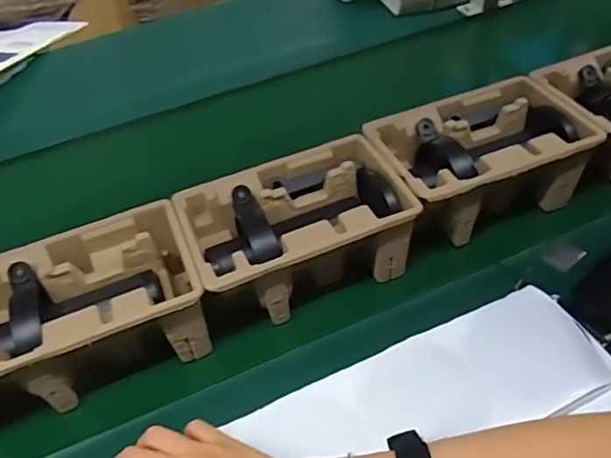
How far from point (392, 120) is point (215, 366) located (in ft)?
1.098

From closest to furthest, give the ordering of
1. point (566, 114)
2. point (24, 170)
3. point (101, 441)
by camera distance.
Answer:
point (101, 441)
point (566, 114)
point (24, 170)

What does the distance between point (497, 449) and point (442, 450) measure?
0.034 meters

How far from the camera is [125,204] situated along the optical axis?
45.22 inches

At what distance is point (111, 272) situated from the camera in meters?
0.566

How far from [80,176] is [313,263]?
69.0 cm

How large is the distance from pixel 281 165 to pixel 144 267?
0.182 m

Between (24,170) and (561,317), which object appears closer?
(561,317)

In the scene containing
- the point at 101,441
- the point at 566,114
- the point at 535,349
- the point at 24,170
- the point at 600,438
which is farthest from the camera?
the point at 24,170

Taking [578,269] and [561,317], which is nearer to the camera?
[561,317]

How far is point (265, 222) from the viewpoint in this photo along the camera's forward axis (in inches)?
23.11

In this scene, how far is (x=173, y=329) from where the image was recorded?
0.534 meters

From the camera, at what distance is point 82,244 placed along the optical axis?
1.901 feet

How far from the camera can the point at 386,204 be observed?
1.899ft

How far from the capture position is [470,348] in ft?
1.506

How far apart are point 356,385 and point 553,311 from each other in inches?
7.13

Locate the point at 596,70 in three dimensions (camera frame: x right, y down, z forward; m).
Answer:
(0.355, -0.194, 0.688)

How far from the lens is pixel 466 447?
0.365 meters

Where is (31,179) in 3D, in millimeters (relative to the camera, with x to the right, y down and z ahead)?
(-517, -94, 1067)

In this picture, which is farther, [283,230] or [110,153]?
[110,153]

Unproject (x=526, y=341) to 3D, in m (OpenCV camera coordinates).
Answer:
(0.180, 0.091, 0.459)

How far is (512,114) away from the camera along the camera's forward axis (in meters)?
0.654

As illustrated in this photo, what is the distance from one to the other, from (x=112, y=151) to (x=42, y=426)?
0.649 meters
